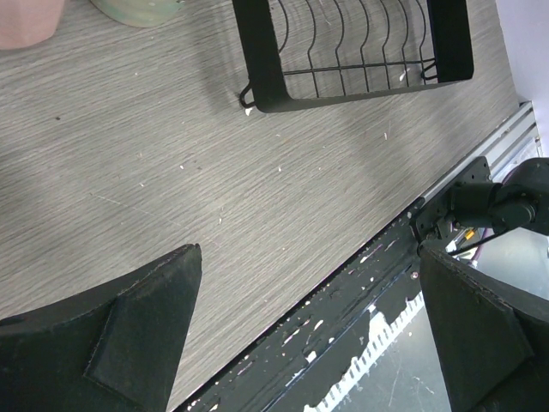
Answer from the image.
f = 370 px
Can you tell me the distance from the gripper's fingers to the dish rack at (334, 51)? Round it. About 32 centimeters straight-line.
